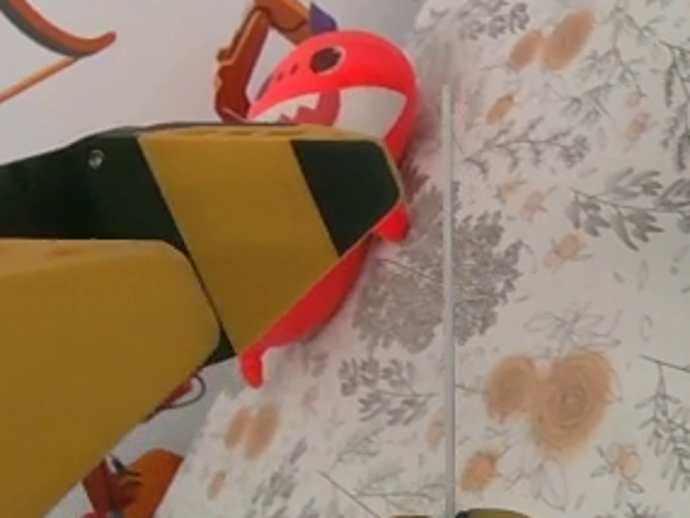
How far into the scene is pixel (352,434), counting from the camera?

51.8 centimetres

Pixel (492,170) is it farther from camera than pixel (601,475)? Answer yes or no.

yes

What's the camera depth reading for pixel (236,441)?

64.6 centimetres

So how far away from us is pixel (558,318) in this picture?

40.9 centimetres

